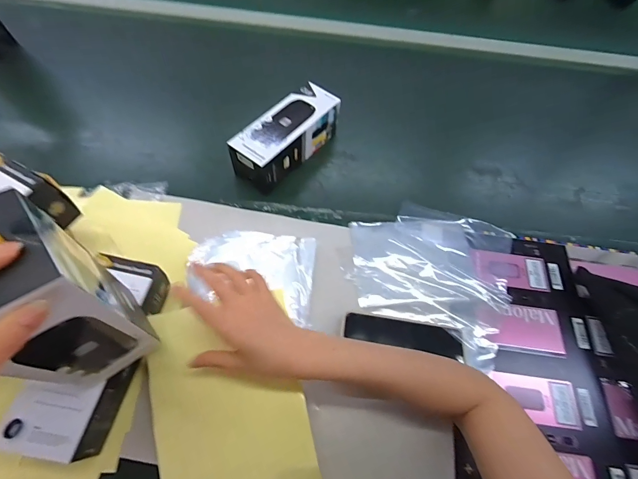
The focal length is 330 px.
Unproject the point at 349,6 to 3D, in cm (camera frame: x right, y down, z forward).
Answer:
(11.2, -85.6, 120.2)

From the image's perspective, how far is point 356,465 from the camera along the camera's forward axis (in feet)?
1.257

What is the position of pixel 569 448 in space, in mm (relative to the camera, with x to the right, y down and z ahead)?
(299, 250, 391)

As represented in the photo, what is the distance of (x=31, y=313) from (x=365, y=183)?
0.478m

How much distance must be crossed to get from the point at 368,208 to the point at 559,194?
0.355 metres

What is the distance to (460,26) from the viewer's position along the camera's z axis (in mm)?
1069

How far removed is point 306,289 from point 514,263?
330 millimetres

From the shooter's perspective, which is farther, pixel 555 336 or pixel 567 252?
pixel 567 252

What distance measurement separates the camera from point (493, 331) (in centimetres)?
45.5

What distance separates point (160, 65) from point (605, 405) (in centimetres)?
109.2

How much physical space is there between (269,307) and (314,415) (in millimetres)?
156

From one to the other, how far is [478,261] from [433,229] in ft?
0.272

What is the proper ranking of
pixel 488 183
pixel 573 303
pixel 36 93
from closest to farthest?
pixel 573 303 < pixel 488 183 < pixel 36 93

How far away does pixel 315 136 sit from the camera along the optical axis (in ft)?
1.892

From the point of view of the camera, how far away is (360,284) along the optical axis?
1.566 ft

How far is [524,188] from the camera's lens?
59.0 centimetres

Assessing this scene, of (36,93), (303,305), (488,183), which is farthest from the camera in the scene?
(36,93)

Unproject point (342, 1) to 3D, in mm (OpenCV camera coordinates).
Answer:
(87, -873, 1197)

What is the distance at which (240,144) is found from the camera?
0.505 m

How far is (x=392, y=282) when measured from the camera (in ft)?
1.543

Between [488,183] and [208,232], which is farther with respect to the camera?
[488,183]

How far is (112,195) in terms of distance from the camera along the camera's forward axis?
0.506m

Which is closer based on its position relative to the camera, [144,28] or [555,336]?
[555,336]
